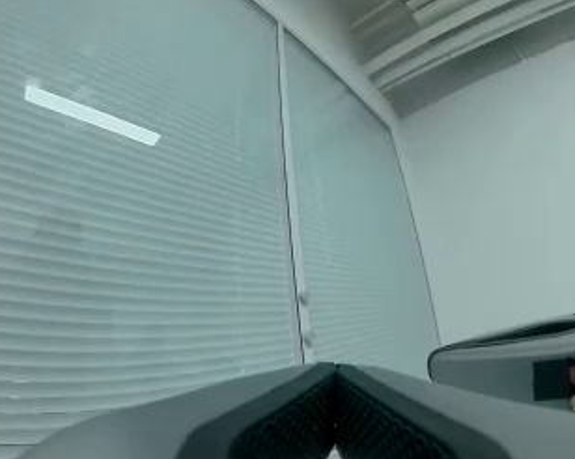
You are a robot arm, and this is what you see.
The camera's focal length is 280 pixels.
Is the spot at pixel <521, 146> at a shallower depth than the spot at pixel <559, 228>? (Y/N)
Answer:
N
the camera and the spot at pixel <450, 28> less than 90cm apart? (Y/N)
Answer:
N
how far away is the spot at pixel <434, 13> from the camera in this shot
Report lengths in cm. No need to be exact.
Answer:
137cm
Under 400cm from the camera, the spot at pixel <392, 153>? (Y/N)
Answer:
Y
Estimate how far the spot at pixel <521, 146> lies from the spot at pixel <288, 142> in the physical scene. Report lengths in cm. No need to be exact.
Answer:
152cm
Which is nearer to the camera, would you say: the spot at pixel <398, 40> or the spot at pixel <288, 142>?
Answer:
The spot at pixel <288, 142>
Checking: how far is the spot at pixel <559, 228> from the spot at pixel <434, 13>, in cm? No need to be exact.
Answer:
152cm
